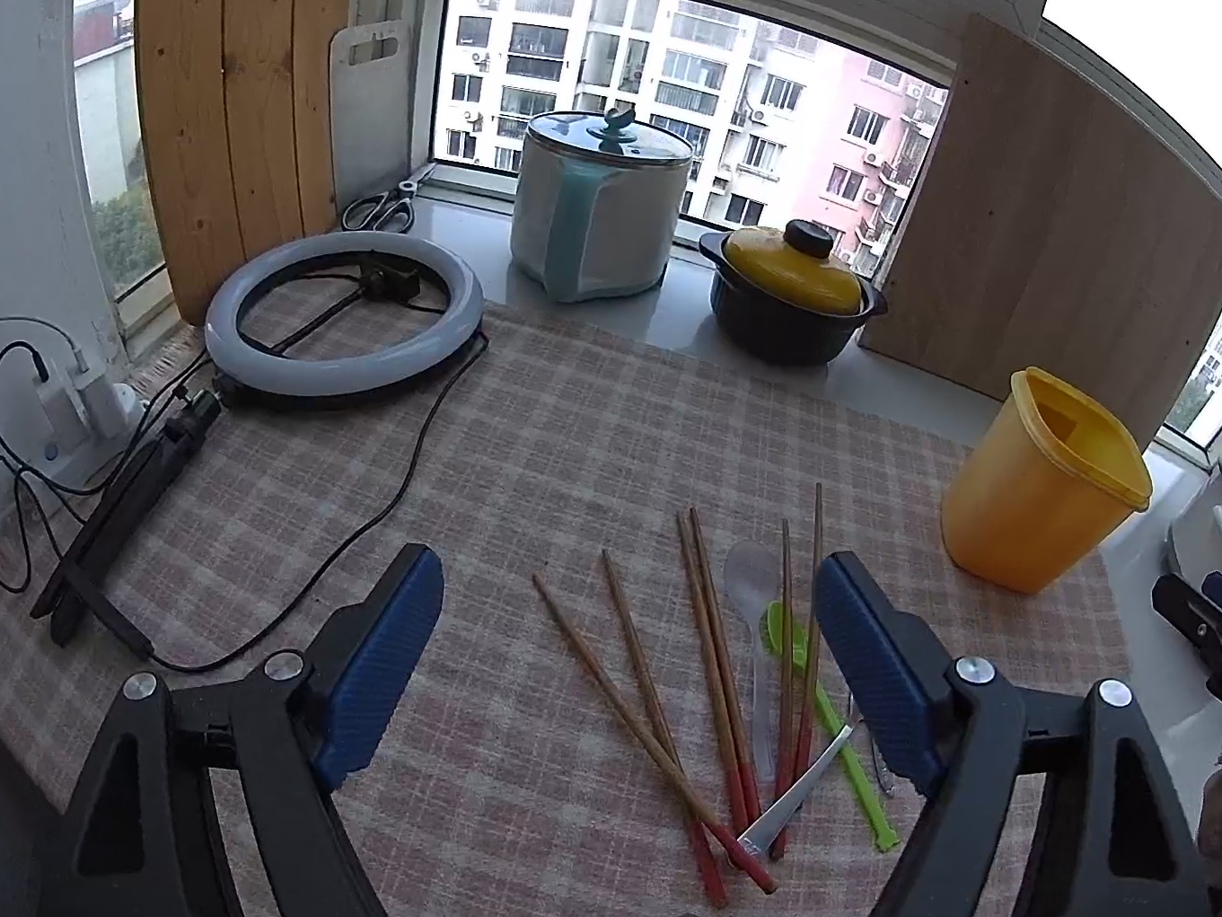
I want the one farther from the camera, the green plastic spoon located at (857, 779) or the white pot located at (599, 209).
The white pot is the more distant one.
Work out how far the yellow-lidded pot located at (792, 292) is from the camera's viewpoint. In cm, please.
I'd say 47.3 cm.
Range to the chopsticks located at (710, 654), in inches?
It's 11.3 in away.
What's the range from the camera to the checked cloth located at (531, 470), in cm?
Its depth is about 36.8 cm.
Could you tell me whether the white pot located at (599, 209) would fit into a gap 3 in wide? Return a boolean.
False
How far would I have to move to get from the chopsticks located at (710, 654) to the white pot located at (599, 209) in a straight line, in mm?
I'd say 359 mm.
